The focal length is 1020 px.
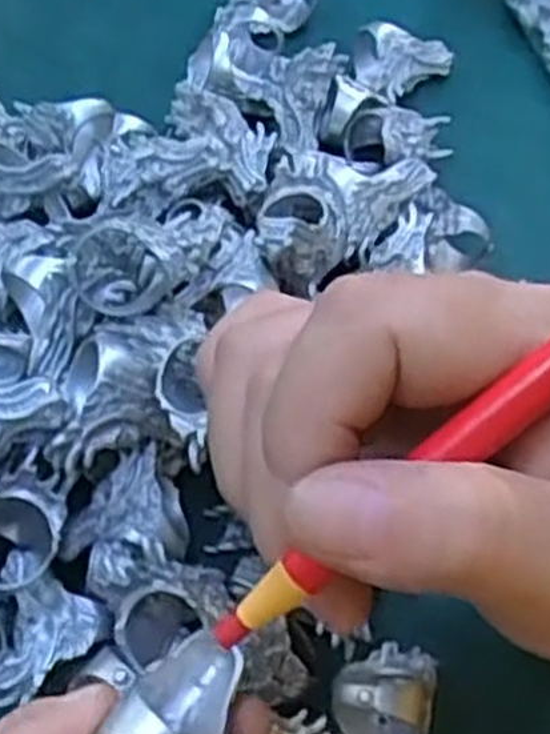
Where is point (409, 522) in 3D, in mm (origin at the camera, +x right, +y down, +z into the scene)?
(21, 24, 161)

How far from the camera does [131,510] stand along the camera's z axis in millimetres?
268

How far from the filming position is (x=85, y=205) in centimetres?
34.2

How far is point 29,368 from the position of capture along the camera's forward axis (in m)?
0.280

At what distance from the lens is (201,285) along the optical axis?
29.7cm

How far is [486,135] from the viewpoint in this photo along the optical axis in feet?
1.260

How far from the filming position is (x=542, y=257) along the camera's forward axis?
363 mm

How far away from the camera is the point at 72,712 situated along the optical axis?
0.190 m

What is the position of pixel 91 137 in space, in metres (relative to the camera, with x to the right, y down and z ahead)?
(-0.063, -0.079, 0.347)

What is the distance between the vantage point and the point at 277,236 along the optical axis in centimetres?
28.2

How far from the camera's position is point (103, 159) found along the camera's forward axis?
0.348 m

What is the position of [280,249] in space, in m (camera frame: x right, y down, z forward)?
(0.001, -0.033, 0.282)
